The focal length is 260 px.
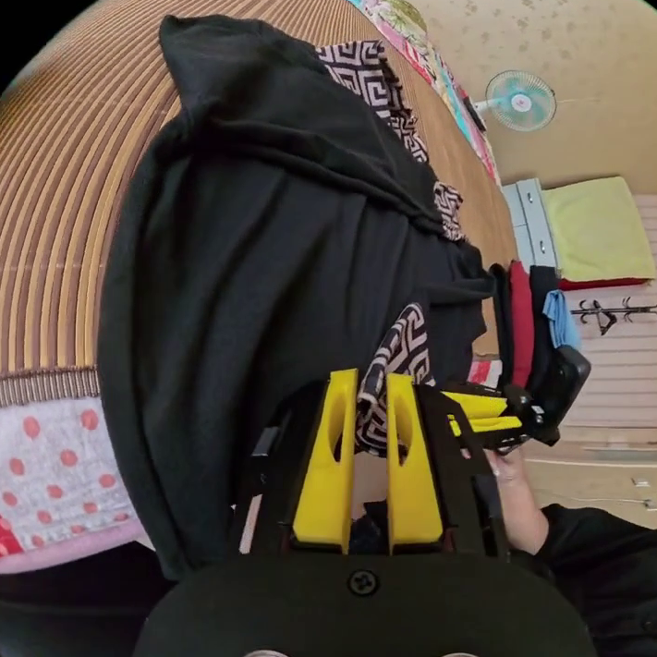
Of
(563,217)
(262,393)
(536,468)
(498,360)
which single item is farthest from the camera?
(563,217)

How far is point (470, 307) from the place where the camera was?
1.442ft

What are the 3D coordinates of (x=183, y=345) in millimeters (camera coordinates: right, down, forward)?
(-76, 6, 127)

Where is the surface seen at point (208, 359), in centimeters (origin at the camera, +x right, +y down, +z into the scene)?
(-6.5, 1.5, 13.4)

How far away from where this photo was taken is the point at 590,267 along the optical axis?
1663 mm

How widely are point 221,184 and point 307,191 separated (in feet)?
0.249

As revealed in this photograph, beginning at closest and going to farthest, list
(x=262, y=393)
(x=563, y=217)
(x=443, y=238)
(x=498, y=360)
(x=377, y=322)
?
(x=262, y=393) < (x=377, y=322) < (x=443, y=238) < (x=498, y=360) < (x=563, y=217)

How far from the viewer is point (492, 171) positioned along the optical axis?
121.6 centimetres

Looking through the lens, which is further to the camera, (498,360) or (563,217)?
(563,217)

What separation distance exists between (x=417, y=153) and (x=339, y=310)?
1.392 feet

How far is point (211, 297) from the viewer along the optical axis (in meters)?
0.141

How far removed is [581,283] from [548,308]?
2.182 m

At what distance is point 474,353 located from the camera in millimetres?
478

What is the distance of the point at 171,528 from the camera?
0.110m

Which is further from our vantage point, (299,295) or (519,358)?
(519,358)

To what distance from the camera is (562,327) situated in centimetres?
59.1

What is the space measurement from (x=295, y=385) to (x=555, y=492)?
71.48 inches

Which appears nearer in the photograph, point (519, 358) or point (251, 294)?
point (251, 294)

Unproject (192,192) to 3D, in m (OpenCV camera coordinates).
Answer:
(-0.085, -0.086, 0.143)

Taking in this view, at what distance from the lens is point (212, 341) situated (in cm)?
13.8

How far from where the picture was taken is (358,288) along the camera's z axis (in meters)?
0.230

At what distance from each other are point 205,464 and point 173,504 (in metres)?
0.034

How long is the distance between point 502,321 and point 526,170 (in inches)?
96.34
